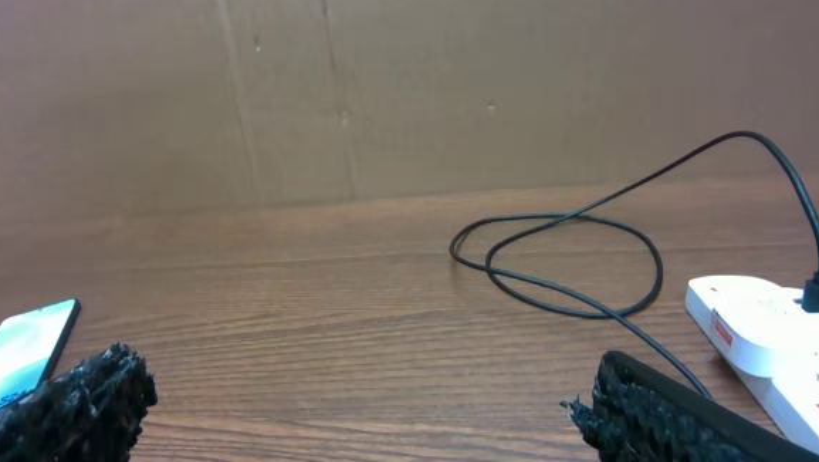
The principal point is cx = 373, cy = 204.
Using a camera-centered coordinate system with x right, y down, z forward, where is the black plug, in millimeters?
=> 261, 50, 268
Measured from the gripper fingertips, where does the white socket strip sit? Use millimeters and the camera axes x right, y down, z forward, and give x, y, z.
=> 228, 41, 167
